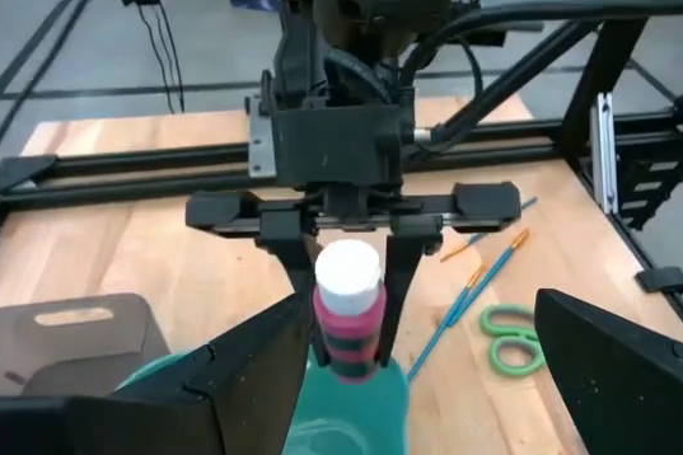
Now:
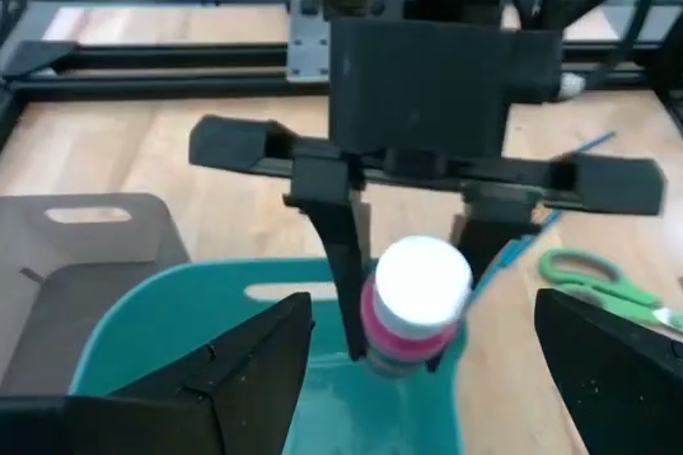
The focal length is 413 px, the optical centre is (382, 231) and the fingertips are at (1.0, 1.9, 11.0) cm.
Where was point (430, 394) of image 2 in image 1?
[387, 443]
